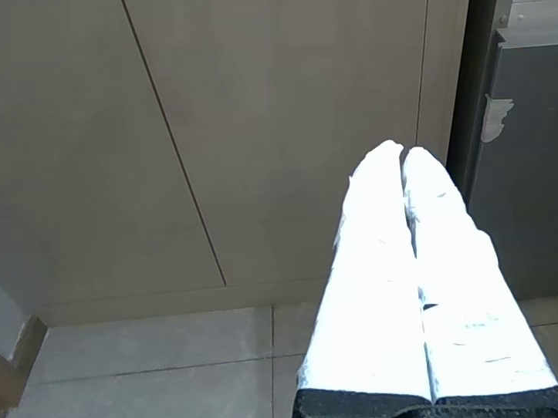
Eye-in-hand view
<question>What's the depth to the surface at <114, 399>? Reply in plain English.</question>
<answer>The picture puts the surface at <114, 399> at a depth of 1.34m.</answer>
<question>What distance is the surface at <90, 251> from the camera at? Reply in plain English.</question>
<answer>The surface at <90, 251> sits 1.25m from the camera.</answer>
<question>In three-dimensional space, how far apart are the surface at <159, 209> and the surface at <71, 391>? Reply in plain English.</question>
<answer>The real-world distance between the surface at <159, 209> and the surface at <71, 391> is approximately 0.57m.</answer>
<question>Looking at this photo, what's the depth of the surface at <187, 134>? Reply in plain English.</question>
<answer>The camera is separated from the surface at <187, 134> by 0.99m.</answer>
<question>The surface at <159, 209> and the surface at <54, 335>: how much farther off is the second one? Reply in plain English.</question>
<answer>How much farther the surface at <54, 335> is than the surface at <159, 209> from the camera: 0.35m.</answer>
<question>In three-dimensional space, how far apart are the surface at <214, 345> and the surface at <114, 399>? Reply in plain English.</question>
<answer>The vector from the surface at <214, 345> to the surface at <114, 399> has a length of 0.26m.</answer>
